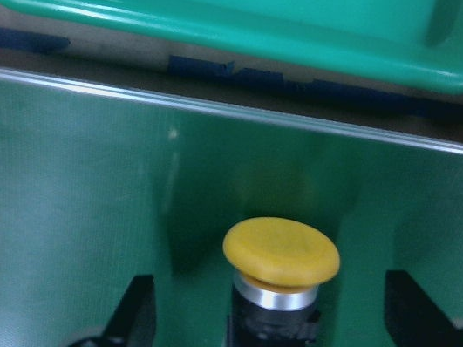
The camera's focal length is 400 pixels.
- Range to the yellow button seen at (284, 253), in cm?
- Around 13.4 cm.
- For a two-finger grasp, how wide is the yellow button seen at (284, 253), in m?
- Just about 0.041 m.
